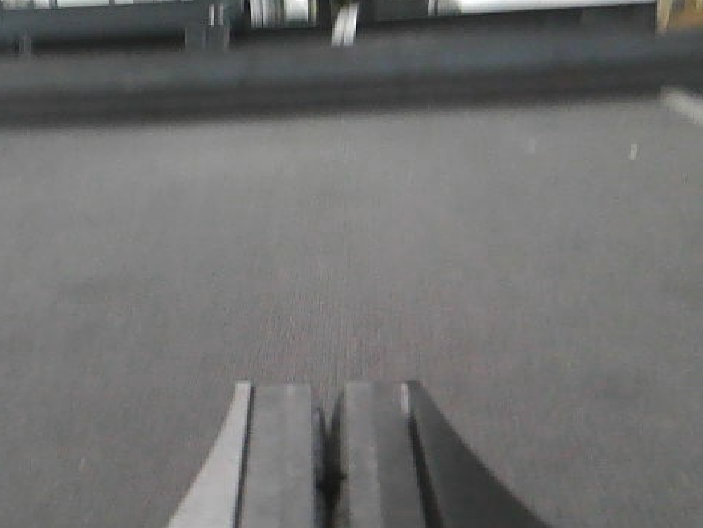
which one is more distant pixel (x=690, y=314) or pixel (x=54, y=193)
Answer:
For pixel (x=690, y=314) versus pixel (x=54, y=193), the deeper object is pixel (x=54, y=193).
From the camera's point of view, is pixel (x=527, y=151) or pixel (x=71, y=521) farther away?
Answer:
Seen from the camera, of pixel (x=71, y=521) and pixel (x=527, y=151) the further one is pixel (x=527, y=151).
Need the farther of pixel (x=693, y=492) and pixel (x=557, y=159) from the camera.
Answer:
Of pixel (x=693, y=492) and pixel (x=557, y=159), the camera is farther from pixel (x=557, y=159).
